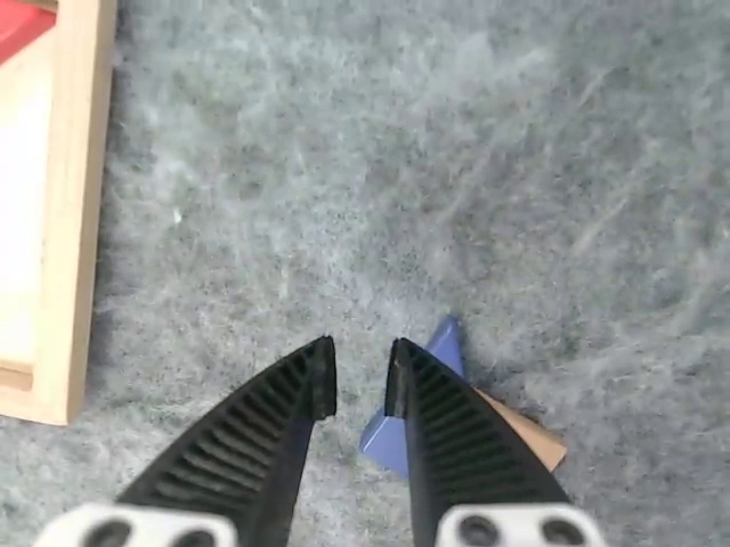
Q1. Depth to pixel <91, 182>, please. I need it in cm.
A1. 14.0 centimeters

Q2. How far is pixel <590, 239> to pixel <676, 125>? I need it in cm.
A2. 3.5 centimeters

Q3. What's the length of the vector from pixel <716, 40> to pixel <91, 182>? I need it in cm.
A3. 16.1 centimeters

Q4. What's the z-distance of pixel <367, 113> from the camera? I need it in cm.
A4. 13.7 centimeters

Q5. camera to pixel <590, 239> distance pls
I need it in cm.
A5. 14.2 centimeters

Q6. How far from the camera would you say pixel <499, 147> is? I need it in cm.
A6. 13.8 centimeters

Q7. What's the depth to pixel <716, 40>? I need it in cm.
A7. 12.3 centimeters

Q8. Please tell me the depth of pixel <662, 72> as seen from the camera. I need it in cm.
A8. 13.1 centimeters

